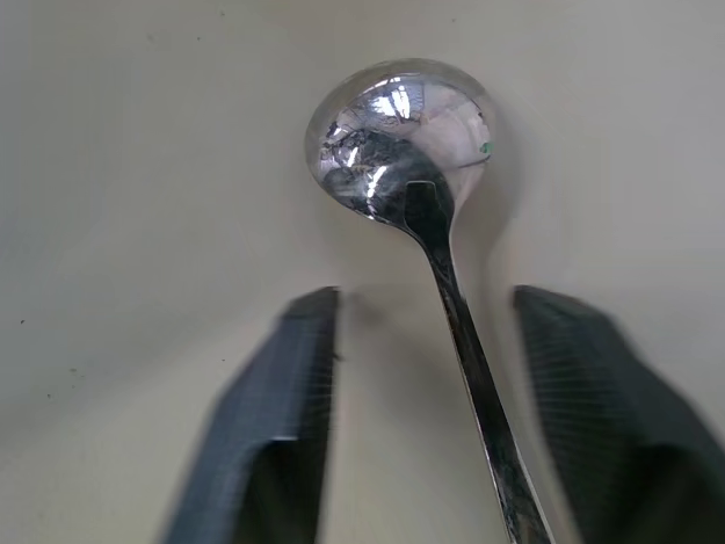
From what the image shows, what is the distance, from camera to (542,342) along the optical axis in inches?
3.28

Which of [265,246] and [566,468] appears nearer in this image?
[566,468]

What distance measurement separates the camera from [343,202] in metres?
0.109

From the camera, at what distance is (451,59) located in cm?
11.7

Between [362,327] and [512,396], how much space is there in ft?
0.118

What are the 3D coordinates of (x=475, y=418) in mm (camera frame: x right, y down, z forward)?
(22, 29, 89)

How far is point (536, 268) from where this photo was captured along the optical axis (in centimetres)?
10.6

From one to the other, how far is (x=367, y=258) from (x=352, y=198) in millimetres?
15

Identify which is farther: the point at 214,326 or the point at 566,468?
the point at 214,326

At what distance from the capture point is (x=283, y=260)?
11.3 cm

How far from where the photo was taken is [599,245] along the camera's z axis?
0.348 ft

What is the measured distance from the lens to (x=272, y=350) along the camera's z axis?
0.073 m

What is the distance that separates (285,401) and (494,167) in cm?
7.7

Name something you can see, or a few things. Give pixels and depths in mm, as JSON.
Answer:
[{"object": "metal spoon", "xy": [405, 139], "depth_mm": 103}]

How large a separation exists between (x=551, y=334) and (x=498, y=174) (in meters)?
0.046

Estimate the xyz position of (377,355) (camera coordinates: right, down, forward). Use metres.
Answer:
(0.003, 0.019, 0.104)

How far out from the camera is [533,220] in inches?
4.26

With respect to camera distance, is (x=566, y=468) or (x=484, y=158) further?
(x=484, y=158)
